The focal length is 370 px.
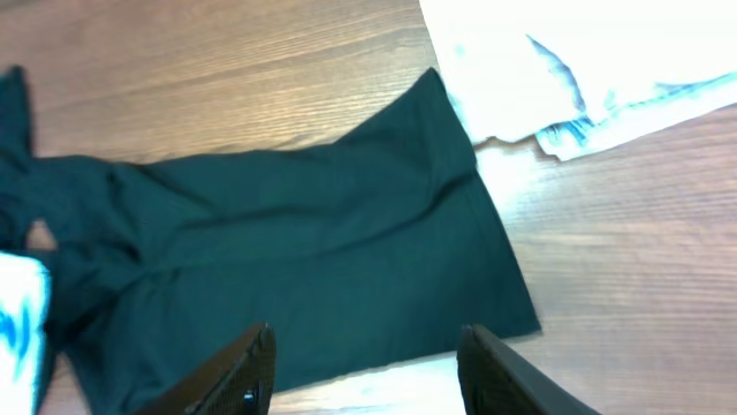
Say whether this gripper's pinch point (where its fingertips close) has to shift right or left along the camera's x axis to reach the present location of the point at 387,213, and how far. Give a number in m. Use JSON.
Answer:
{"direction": "right", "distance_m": 0.023}

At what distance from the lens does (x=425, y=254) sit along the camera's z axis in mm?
385

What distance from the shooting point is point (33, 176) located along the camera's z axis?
0.530 meters

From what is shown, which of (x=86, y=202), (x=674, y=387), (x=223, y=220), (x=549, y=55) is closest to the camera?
(x=549, y=55)

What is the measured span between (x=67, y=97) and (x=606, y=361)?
0.738 metres

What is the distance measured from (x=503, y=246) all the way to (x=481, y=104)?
0.137m

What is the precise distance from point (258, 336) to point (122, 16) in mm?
598

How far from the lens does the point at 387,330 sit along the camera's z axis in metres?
0.394

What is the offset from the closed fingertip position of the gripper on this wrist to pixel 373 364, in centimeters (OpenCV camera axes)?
(0.9, 13.5, 30.3)

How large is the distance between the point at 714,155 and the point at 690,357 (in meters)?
0.177

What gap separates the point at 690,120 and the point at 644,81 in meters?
0.102

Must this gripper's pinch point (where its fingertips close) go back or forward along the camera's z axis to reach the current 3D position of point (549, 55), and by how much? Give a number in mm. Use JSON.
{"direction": "forward", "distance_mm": 198}

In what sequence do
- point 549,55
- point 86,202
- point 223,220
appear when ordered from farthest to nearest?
1. point 86,202
2. point 223,220
3. point 549,55

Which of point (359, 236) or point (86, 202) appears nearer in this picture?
point (359, 236)

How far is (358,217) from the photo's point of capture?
0.390 meters

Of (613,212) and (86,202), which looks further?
(86,202)

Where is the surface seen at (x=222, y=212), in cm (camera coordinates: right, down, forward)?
(-16.6, 0.8, 43.5)

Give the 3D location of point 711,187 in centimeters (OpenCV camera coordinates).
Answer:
(30.0, -1.6, 32.1)

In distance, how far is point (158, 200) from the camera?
448 mm

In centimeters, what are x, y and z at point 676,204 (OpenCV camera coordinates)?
(27.6, -0.1, 32.7)

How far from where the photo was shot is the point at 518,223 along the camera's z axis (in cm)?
36.2

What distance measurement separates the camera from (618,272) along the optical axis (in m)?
0.338

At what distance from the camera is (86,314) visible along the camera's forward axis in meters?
0.483

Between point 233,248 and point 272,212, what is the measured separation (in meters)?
0.063

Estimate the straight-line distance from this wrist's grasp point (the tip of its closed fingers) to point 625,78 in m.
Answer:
0.286

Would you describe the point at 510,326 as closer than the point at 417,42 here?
Yes

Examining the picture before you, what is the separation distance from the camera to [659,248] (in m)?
0.330
